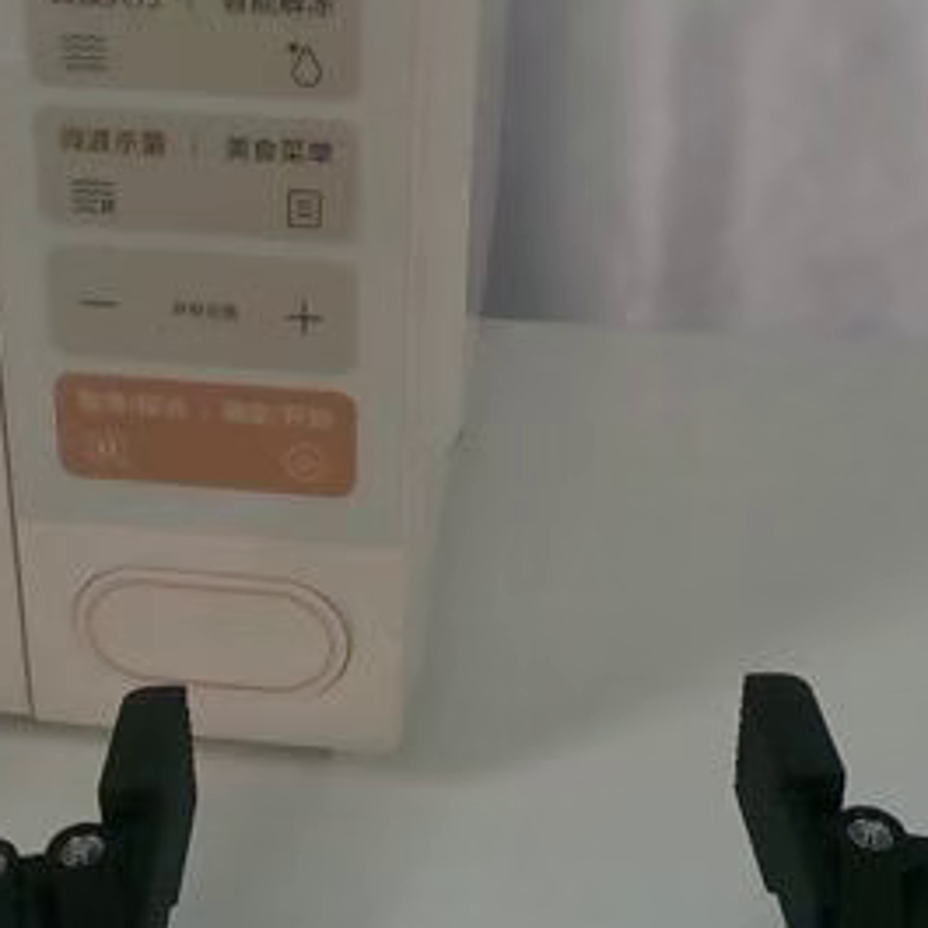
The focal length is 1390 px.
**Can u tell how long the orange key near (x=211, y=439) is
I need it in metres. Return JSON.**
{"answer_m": 0.059}

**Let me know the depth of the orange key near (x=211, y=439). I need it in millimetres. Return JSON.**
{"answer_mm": 268}

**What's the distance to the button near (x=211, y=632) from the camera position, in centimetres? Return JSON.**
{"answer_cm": 28.6}

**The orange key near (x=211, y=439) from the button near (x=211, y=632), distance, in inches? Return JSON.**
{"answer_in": 1.8}

